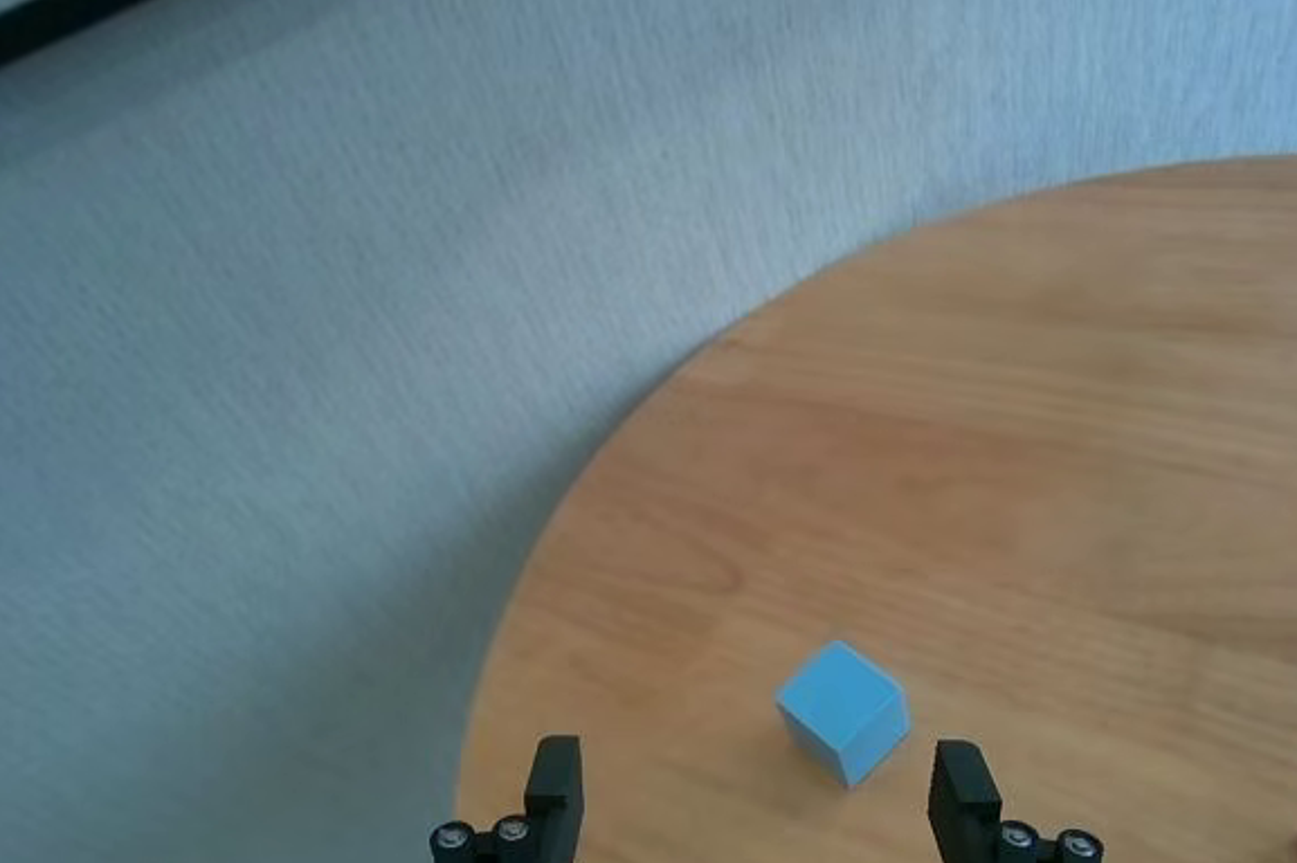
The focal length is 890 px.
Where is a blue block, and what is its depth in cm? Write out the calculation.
Pixel: (844, 711)
Edges: (803, 666), (888, 752)
Span in pixels = √((888 − 803)² + (752 − 666)²) = 121 px
True span ≈ 4.1 cm
Depth = focal length × true span ÷ span in pixels = 890 × 4.1 ÷ 121 = 30.2 cm
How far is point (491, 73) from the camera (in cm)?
35.5
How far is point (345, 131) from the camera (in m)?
0.34
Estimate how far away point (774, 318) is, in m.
0.48
